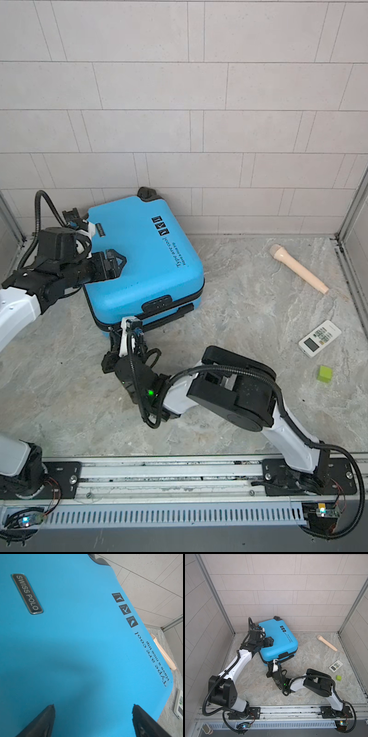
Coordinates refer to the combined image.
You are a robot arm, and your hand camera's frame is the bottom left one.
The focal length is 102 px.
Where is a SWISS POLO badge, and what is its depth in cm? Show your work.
Pixel: (27, 594)
Opposite edges: (17, 573), (37, 613)
Size in pixels = sqrt((37 - 17)^2 + (613 - 573)^2) = 45 px
Physical size: about 6.0 cm
Distance = focal length * physical size / size in pixels = 102 * 6.0 / 45 = 13.6 cm
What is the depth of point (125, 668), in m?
0.16
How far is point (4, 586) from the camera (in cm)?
12.4
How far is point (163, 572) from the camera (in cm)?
37.5
